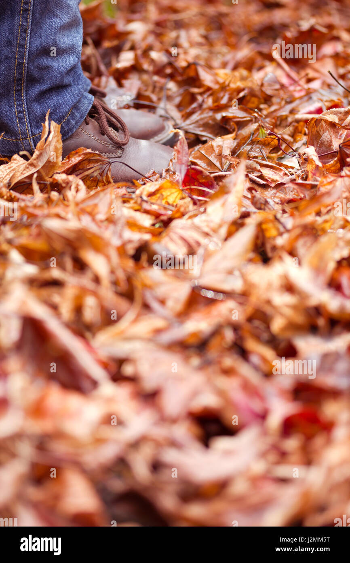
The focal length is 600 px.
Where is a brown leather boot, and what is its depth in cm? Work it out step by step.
Position in the image: (117, 144)
Endpoints: (80, 125), (163, 168)
Size in the image = √((163 - 80)² + (168 - 125)²) = 93 px
Physical size ≈ 13.5 cm
Distance = focal length × physical size / size in the image = 600 × 13.5 / 93 = 87.1 cm
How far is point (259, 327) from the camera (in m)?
0.606
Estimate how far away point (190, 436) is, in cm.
54.7
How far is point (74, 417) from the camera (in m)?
0.537
